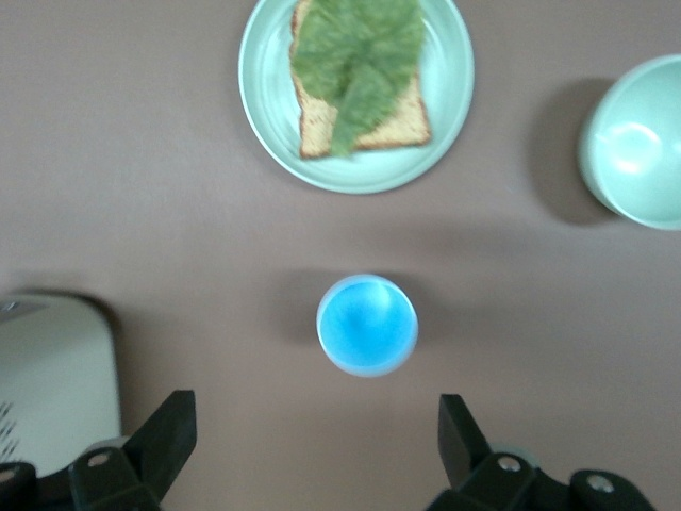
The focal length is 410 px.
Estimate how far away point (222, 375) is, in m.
0.411
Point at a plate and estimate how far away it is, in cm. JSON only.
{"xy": [267, 129], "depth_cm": 36.1}
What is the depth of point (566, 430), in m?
0.420
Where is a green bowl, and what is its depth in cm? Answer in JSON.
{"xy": [638, 149], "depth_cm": 37.4}
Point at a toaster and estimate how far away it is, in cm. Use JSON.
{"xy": [53, 373], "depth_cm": 31.0}
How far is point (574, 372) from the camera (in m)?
0.412
